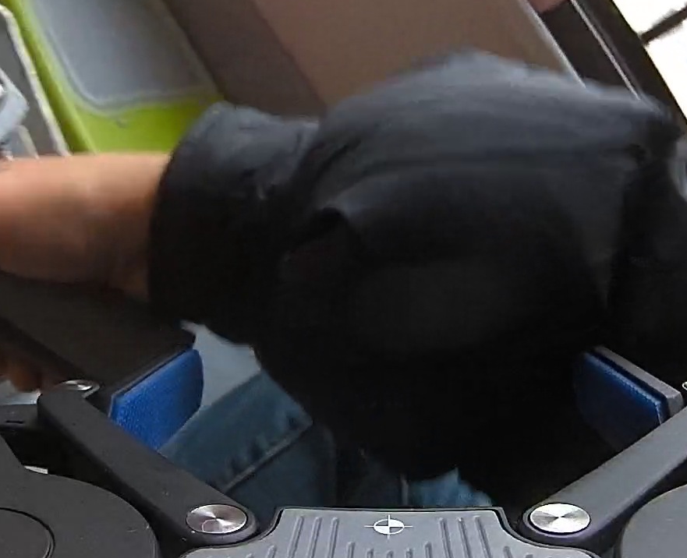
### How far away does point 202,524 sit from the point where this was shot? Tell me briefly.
It's about 6.6 cm away.

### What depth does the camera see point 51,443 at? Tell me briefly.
About 8.6 cm.

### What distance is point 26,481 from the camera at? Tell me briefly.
About 6.8 cm.

